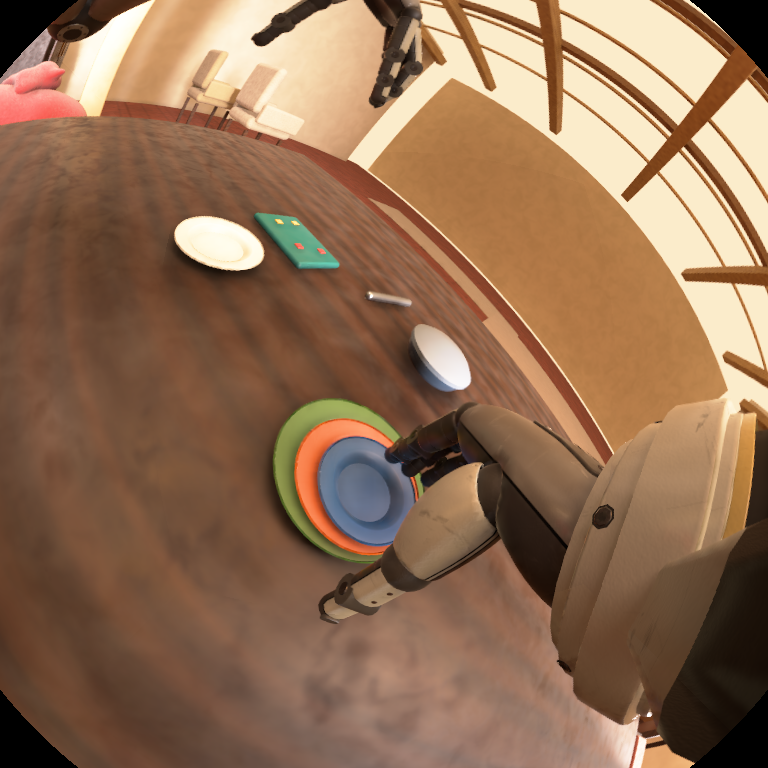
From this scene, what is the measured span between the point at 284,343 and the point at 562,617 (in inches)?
9.68

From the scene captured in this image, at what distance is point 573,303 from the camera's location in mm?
6508

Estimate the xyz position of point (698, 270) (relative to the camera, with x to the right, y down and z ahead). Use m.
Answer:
(6.242, -2.253, 3.130)

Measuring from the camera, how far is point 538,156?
18.079 feet

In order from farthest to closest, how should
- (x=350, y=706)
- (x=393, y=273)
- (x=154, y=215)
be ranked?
(x=393, y=273), (x=154, y=215), (x=350, y=706)

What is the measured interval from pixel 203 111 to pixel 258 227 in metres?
6.158

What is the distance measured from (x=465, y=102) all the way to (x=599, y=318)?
740.0cm

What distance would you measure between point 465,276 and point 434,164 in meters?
4.740

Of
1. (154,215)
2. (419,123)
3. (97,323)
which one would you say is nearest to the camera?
(97,323)

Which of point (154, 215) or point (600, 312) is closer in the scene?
point (154, 215)

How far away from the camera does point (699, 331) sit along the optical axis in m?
4.641

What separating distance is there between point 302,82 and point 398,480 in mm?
7214

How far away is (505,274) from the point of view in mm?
7199

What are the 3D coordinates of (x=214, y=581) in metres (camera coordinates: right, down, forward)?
(-0.084, 0.098, 0.107)

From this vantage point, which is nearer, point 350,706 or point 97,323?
point 350,706

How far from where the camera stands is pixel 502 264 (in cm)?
714.6

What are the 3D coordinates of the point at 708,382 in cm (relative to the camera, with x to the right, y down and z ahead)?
(927.2, -4.3, 475.7)

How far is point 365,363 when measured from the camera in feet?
0.961

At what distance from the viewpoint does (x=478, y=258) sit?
7.413 metres

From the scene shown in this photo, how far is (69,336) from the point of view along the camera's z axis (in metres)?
0.110

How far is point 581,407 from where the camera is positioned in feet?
20.437

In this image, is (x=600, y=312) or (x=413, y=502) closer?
(x=413, y=502)

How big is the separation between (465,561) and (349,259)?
1.425 ft
